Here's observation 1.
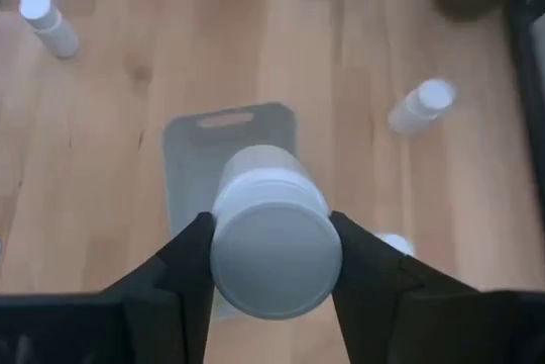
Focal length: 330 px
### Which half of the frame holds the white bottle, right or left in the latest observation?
Right

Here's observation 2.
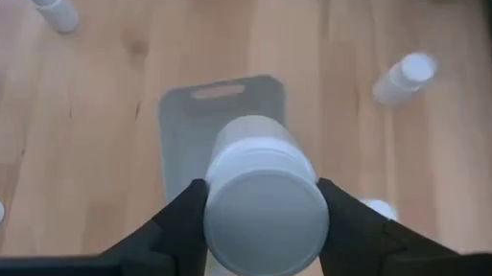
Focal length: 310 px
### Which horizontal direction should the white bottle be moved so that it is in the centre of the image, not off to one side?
Left

